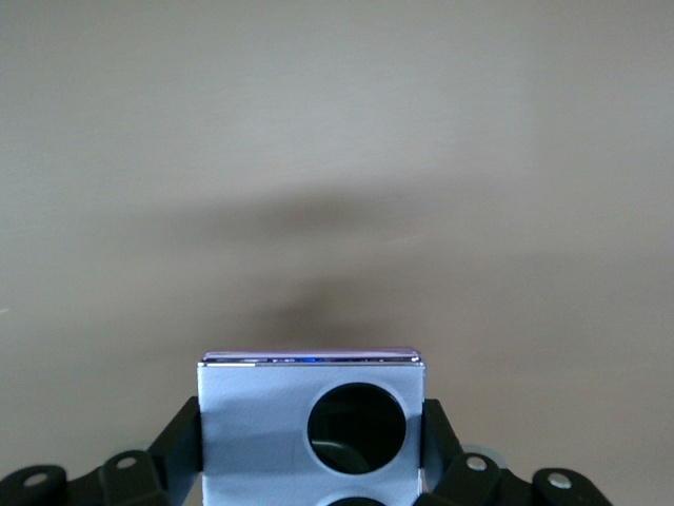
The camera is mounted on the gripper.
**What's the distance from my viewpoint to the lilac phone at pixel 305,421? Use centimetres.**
13.1 centimetres.

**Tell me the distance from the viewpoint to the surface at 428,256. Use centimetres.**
28.4 centimetres.

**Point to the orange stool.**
Not in this picture.

